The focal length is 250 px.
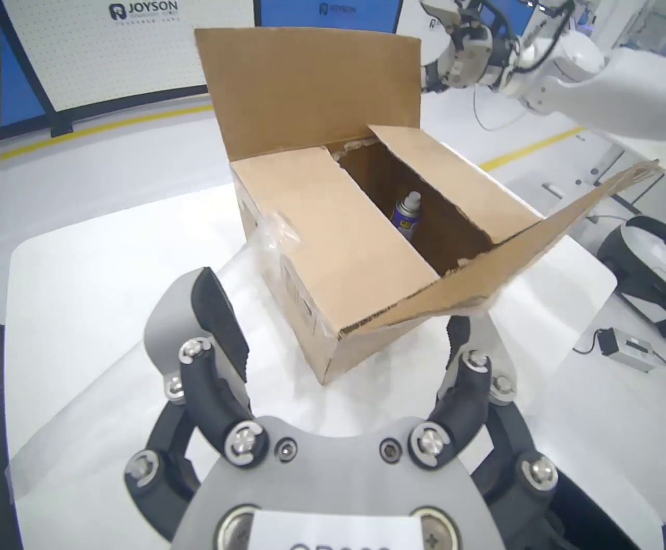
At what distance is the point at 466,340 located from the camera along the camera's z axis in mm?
95

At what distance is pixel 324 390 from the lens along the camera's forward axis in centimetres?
30.3

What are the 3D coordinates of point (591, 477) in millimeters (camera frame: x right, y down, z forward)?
(882, 699, 740)

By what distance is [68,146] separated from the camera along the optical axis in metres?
1.43

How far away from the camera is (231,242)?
0.41 meters

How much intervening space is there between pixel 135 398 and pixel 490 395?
13.84 inches

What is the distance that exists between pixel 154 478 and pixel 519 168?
2.93 m

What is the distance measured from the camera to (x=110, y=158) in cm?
141.8

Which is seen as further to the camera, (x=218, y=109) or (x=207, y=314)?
(x=218, y=109)

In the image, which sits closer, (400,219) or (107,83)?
(400,219)

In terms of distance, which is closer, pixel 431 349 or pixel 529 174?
pixel 431 349

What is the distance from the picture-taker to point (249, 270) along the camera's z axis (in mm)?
388

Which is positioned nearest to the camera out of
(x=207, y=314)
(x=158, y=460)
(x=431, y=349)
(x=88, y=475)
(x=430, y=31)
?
(x=158, y=460)

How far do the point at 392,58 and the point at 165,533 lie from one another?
465mm

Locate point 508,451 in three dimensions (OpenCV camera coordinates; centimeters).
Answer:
(5.1, 5.3, 7.0)

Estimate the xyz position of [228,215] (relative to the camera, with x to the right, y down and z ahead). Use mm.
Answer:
(-196, -110, 444)

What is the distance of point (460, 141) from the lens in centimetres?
226.9

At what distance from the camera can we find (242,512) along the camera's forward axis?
1.95 inches

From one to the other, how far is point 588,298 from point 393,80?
20.91 inches

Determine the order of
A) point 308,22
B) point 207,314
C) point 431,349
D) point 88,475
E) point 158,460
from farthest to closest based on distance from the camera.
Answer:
1. point 308,22
2. point 431,349
3. point 88,475
4. point 207,314
5. point 158,460

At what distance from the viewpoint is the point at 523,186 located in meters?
2.04

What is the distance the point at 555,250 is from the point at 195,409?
69.5 centimetres

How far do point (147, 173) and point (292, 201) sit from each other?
1.63m
